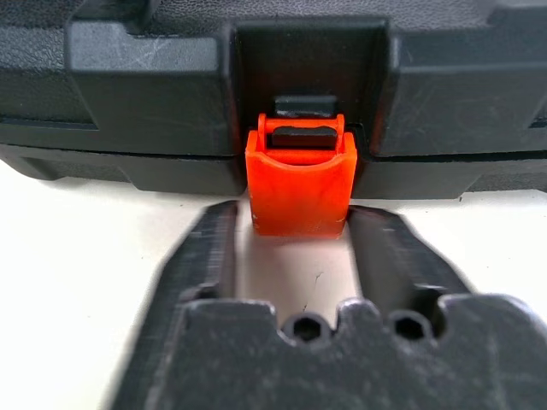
Tell me the distance from the viewpoint to the orange latch @ column 301, row 183.
(A) 3.3 inches
(B) 11.5 inches
(C) 6.2 inches
(D) 21.2 inches
A
Estimate the true distance between pixel column 379, row 171 and the orange latch @ column 301, row 183.
1.0 inches.
From where the camera sits, does pixel column 379, row 171 lie nearer than pixel column 238, row 346?
(A) No
(B) Yes
A
What is the depth value of pixel column 79, row 356?
(A) 2.0 inches
(B) 3.8 inches
B
Tell me the distance from the camera to pixel column 14, row 298.
(A) 6.3 inches
(B) 4.1 inches
(C) 2.7 inches
B
